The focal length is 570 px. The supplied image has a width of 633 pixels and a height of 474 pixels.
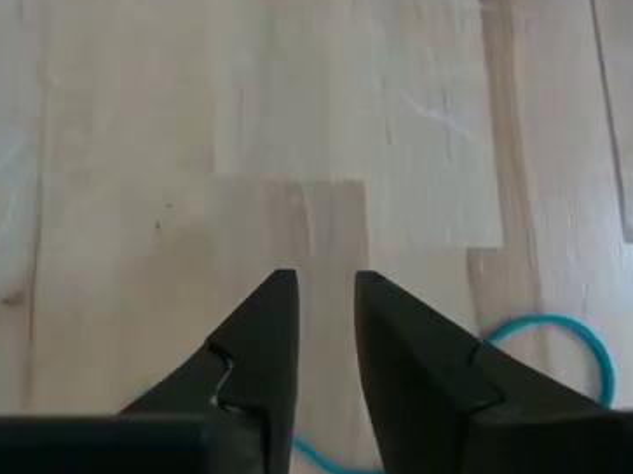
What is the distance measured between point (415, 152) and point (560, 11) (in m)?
0.08

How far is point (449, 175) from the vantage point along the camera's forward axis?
172mm

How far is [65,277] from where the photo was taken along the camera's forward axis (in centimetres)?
13.9

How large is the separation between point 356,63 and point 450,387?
0.400ft

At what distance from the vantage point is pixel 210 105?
15.4 cm

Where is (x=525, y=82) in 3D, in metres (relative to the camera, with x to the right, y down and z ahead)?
(0.067, -0.050, 0.184)

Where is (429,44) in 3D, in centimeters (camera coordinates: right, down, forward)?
(3.5, -6.0, 17.6)

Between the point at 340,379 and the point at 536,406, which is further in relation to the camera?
the point at 340,379

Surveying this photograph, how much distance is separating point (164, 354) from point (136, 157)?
2.03 inches

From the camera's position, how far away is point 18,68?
0.461ft

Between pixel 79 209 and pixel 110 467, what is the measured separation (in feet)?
0.39

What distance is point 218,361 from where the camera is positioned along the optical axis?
0.226 ft

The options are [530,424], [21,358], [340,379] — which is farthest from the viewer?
[340,379]

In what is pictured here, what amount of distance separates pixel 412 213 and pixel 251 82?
0.196 feet

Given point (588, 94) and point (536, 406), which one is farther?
point (588, 94)

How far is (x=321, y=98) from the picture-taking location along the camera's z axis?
0.16m

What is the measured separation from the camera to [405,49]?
0.567 ft

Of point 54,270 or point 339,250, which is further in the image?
point 339,250

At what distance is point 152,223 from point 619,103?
0.518 ft

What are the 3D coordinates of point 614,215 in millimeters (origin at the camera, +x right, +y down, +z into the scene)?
(96, -7, 187)

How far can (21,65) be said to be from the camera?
14.1 cm

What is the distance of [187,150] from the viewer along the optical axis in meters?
0.15

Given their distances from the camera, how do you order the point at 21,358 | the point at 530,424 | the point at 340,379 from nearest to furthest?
1. the point at 530,424
2. the point at 21,358
3. the point at 340,379
